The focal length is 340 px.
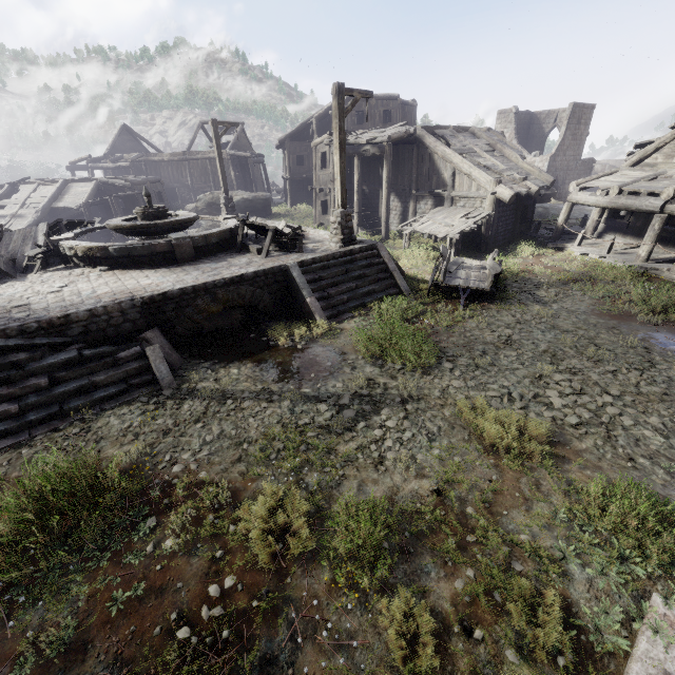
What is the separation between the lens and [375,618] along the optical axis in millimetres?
3678

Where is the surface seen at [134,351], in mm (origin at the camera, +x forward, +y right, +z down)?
(7465, -4491, 315)

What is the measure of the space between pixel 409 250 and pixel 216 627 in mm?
15457

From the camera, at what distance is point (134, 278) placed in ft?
31.1

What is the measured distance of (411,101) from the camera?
98.2ft

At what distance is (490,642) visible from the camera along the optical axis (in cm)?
343

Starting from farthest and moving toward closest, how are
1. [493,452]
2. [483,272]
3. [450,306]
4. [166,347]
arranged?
[483,272]
[450,306]
[166,347]
[493,452]

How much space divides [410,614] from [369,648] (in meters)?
0.54

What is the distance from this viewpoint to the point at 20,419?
623 cm

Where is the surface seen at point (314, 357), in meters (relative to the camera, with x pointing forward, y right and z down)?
(8.35, -0.56, 0.48)

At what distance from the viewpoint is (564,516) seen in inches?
175

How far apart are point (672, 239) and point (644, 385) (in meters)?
11.4

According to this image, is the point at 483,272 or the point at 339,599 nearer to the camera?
the point at 339,599

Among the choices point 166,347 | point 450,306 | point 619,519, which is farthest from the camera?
point 450,306

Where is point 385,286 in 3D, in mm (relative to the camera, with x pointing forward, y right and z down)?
(11602, 1650, -1758)

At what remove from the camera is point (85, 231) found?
1280 cm

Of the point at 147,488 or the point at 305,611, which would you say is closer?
the point at 305,611

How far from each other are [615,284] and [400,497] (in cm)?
1246

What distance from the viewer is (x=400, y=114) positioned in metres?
28.2

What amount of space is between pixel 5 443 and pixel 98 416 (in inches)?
54.9

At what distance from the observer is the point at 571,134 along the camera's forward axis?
3055 centimetres

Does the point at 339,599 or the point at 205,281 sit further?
the point at 205,281

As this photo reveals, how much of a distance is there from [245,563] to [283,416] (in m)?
2.64
